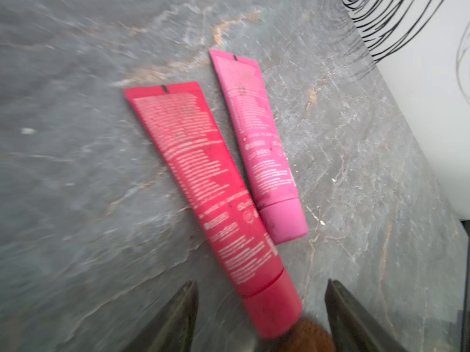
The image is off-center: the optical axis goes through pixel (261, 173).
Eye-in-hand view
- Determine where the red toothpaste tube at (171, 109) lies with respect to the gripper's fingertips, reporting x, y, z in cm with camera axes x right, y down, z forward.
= (-5.4, -8.9, 2.3)
